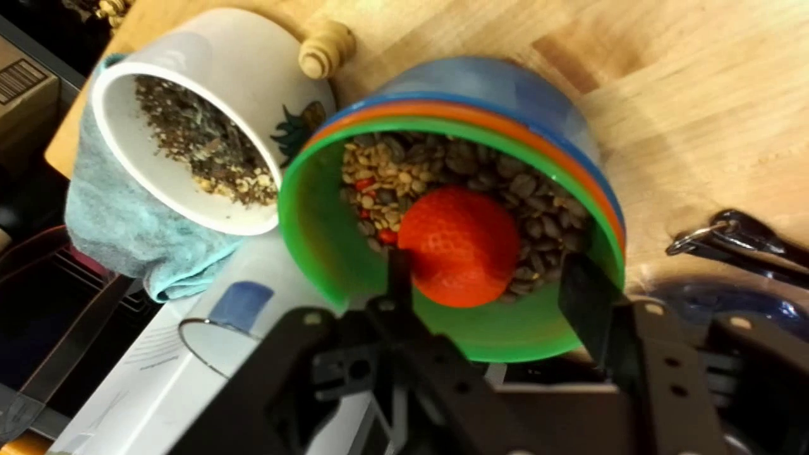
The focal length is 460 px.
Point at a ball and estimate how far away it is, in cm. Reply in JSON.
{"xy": [461, 246], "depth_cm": 15.4}
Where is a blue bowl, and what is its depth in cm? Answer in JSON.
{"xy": [505, 83], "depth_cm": 13.9}
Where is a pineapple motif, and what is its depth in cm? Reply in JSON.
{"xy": [292, 134], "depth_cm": 17.4}
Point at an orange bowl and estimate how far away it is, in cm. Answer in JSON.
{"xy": [436, 109], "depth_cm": 11.5}
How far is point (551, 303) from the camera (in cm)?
17.6
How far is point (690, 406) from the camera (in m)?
0.08
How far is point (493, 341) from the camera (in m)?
0.18
